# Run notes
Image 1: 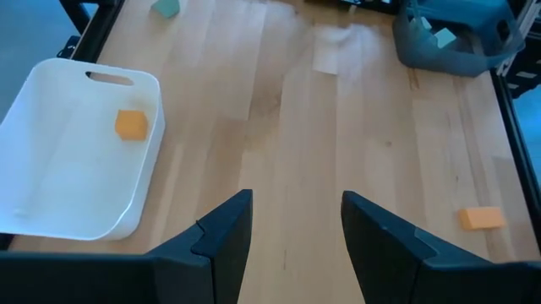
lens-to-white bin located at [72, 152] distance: 36.1 cm
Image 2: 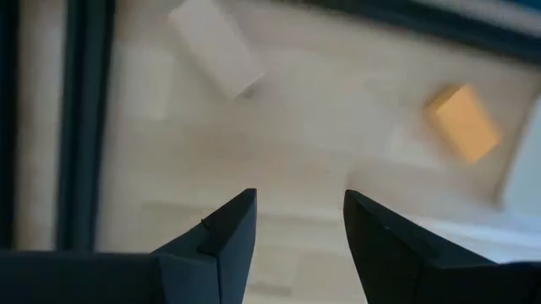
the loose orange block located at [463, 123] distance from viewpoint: 23.0 cm
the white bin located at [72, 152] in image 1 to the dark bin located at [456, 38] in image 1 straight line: 73.0 cm
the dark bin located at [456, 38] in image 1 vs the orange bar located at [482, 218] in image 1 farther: The dark bin
